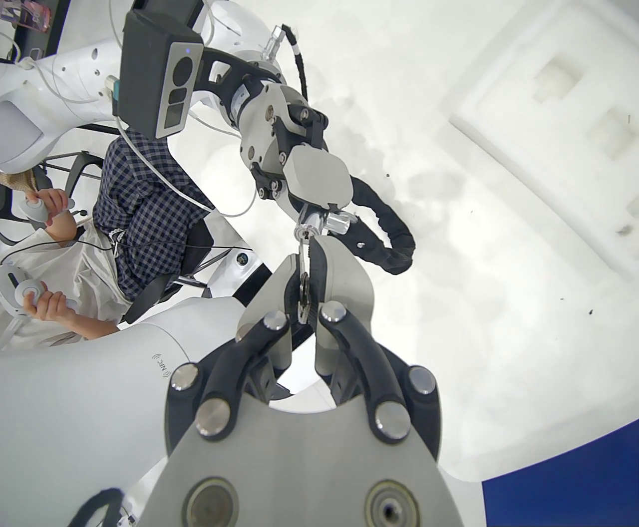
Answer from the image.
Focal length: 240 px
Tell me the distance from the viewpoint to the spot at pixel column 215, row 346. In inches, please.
about 16.5 inches

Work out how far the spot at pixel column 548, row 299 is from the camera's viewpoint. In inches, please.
about 12.7 inches

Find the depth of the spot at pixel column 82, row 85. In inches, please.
about 9.3 inches

